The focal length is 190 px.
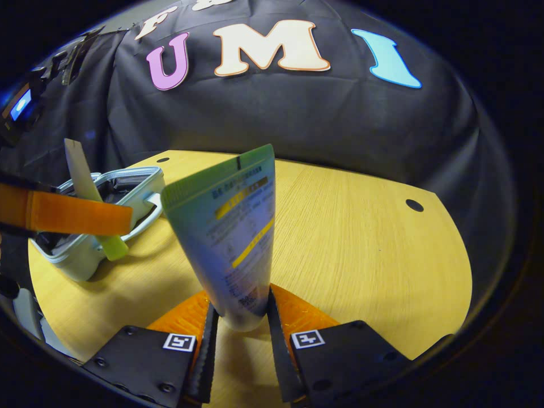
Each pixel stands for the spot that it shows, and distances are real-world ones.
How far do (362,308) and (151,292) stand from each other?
271mm

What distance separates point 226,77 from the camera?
1.544 ft

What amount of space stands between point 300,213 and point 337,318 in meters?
0.224

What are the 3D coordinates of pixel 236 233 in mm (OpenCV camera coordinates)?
(-14, 13, 68)

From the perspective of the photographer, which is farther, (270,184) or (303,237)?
(303,237)

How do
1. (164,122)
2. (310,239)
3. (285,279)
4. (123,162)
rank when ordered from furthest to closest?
1. (123,162)
2. (164,122)
3. (310,239)
4. (285,279)

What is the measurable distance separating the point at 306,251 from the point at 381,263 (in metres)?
0.123

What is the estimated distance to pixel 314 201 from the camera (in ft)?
1.253

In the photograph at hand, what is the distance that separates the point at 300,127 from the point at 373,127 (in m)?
0.236

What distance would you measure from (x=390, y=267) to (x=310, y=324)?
21.2 cm

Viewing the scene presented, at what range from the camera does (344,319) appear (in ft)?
0.505

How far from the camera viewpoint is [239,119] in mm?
564

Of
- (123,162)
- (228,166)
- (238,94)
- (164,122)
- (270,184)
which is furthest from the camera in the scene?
(123,162)

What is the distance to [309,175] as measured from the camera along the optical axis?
50.4 centimetres

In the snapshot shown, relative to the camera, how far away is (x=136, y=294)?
16.5cm

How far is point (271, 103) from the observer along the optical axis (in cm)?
50.4

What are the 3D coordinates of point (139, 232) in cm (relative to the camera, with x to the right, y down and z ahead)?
(-18.4, 4.4, 20.4)

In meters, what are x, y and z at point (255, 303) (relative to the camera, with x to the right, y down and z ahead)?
(-0.008, 0.069, 0.096)

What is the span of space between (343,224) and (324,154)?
333 mm

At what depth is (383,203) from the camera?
383 millimetres

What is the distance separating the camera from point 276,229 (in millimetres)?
302

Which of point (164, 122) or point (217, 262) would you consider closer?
point (217, 262)

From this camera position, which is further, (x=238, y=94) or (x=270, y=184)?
(x=238, y=94)
